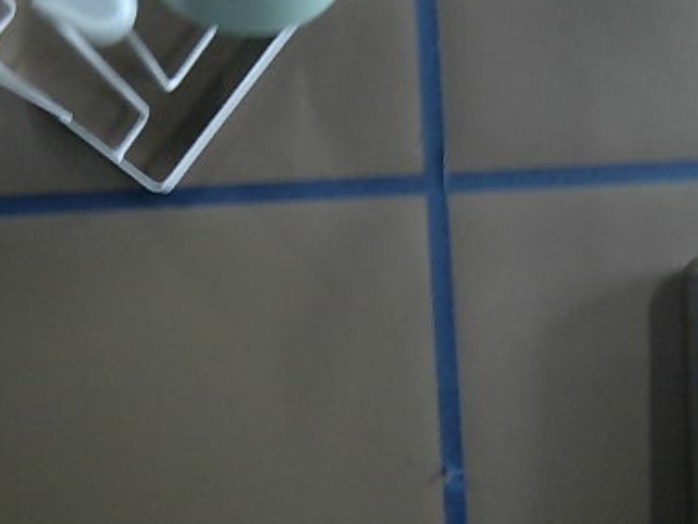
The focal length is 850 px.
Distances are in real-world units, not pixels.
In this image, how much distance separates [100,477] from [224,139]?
16.4cm

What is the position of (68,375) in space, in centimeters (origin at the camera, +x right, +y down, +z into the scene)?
(-12.8, 5.2, 37.9)

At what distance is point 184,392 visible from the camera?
380 mm

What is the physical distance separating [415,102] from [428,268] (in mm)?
75

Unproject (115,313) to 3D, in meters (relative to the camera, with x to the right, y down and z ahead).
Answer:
(-0.106, 0.024, 0.380)

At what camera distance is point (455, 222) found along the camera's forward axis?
38.6 centimetres

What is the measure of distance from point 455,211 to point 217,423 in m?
0.144

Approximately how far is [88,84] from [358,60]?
0.404 ft

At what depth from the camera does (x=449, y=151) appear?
38.7 cm

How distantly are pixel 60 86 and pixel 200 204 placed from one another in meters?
0.083

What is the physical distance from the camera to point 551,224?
387 mm

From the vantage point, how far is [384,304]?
0.384m

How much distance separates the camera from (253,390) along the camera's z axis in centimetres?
38.1

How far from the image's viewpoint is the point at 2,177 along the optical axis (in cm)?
37.9

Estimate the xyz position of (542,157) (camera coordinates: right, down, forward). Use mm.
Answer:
(87, -47, 388)

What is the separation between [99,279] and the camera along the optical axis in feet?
1.247

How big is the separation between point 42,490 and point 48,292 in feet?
0.296

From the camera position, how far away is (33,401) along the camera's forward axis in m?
0.378
